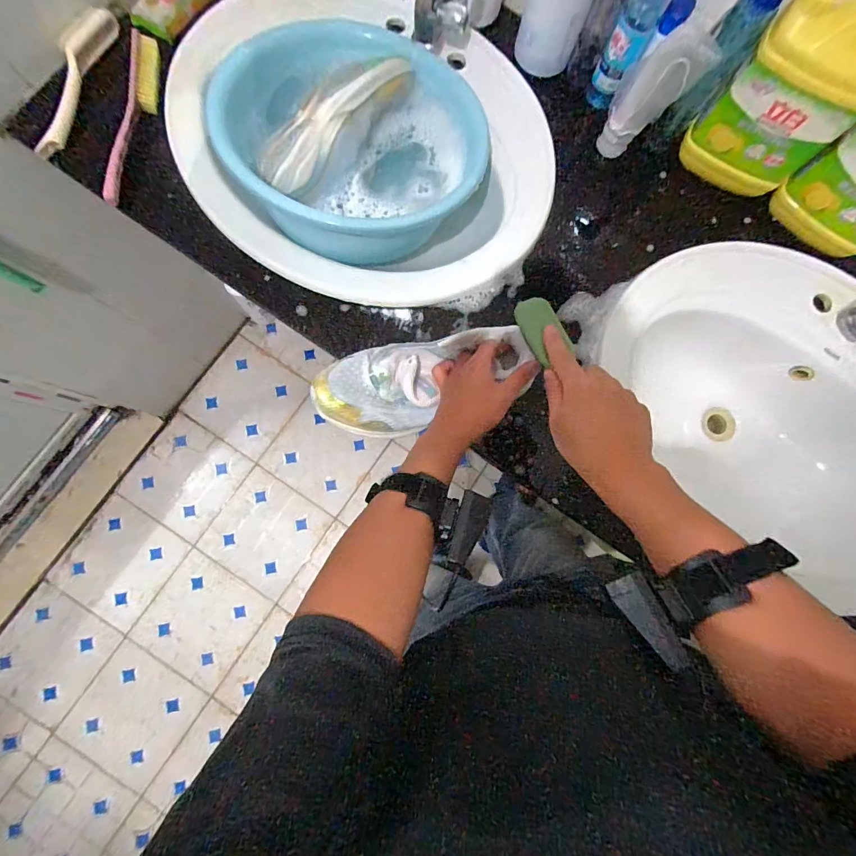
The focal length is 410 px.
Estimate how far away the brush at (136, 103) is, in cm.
52.8
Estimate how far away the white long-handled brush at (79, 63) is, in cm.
53.7
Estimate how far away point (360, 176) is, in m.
0.482
